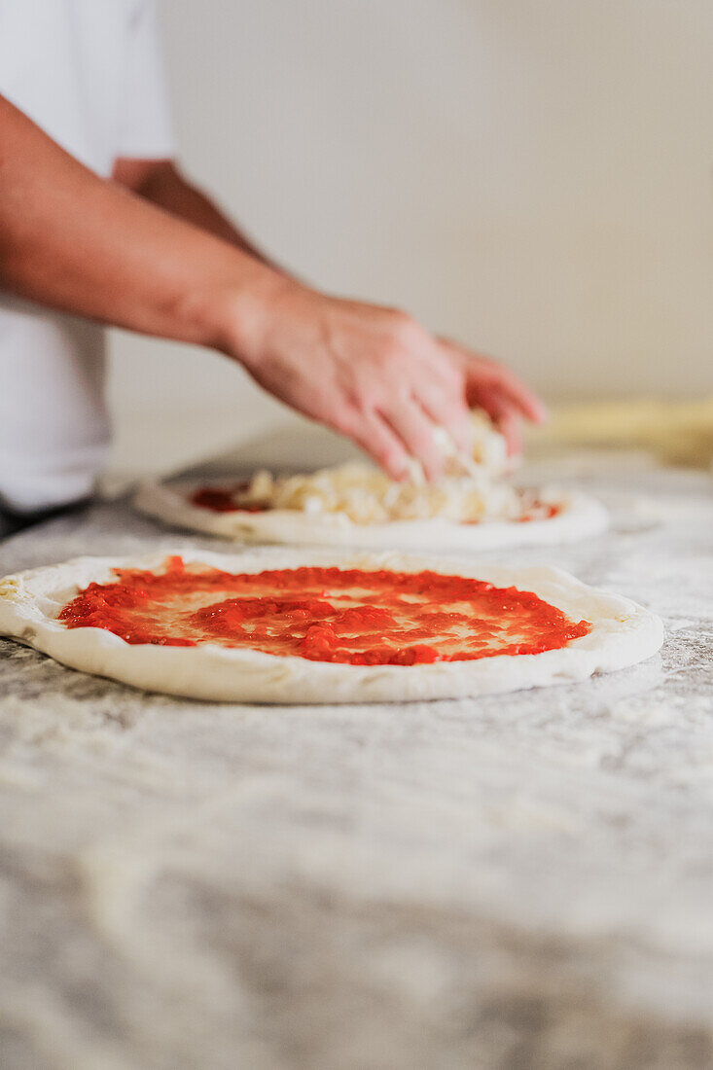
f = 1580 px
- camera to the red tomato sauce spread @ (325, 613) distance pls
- Approx. 0.764 m
